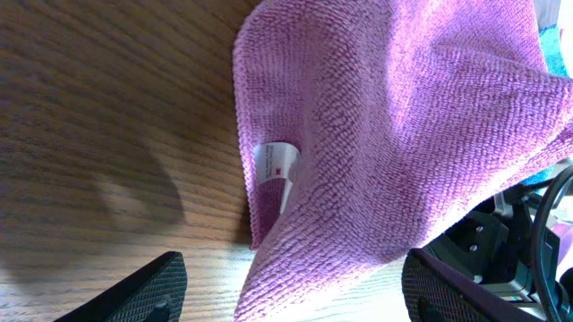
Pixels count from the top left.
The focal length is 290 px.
1. Report the horizontal and vertical correction that brings the gripper in line with the cloth near (410, 95). Answer in inches. Leave out the unit. Positive means right and up.
(2.0, 1.7)
2. Distance from the jaw tips to the cloth near (410, 95) along the approach axis (inches)? Leave out the unit.
1.9
